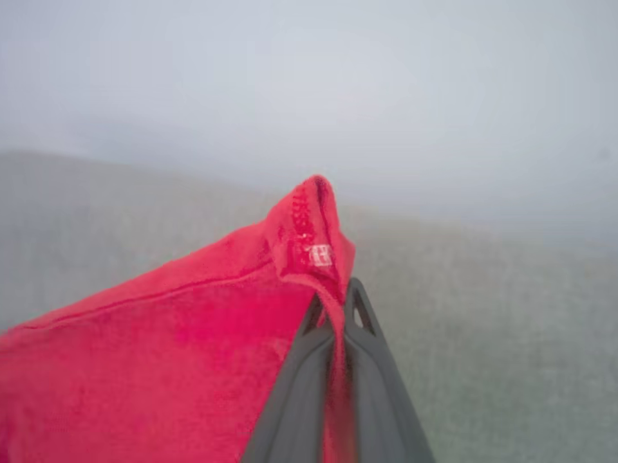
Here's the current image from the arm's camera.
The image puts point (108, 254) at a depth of 29.7 cm.
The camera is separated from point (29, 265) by 32.3 cm.
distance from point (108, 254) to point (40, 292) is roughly 6.7 cm
